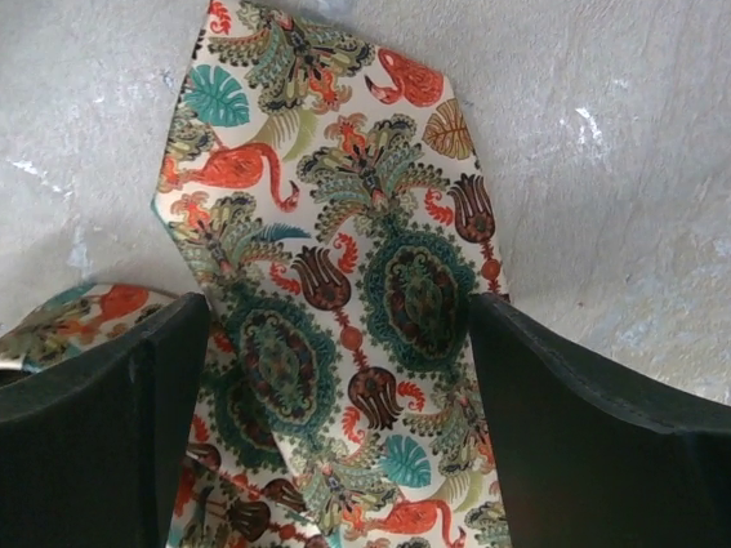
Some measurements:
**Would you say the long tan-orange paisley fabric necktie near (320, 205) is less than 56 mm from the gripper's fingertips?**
yes

